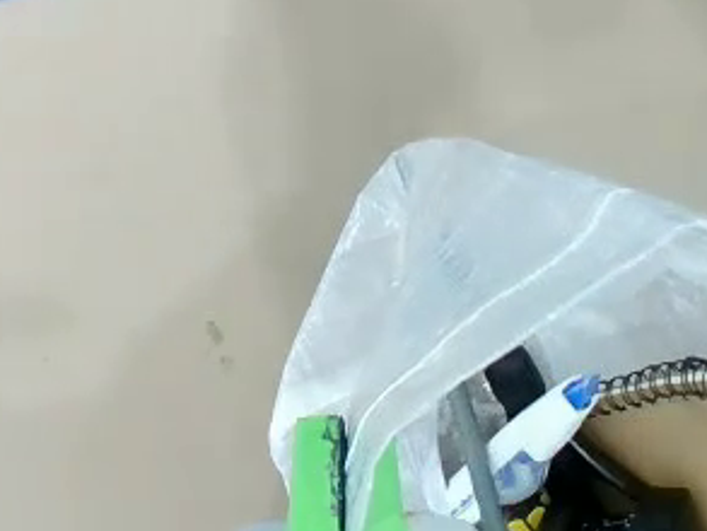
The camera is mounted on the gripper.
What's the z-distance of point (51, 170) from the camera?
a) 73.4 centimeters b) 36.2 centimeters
b)

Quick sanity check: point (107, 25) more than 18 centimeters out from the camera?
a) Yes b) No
a)

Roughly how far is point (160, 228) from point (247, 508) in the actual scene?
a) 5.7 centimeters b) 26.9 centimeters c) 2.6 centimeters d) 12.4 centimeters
d)

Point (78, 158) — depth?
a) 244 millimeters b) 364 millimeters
b)

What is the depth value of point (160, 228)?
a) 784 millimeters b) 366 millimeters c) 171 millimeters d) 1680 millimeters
b)

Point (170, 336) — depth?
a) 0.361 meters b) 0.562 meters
a)

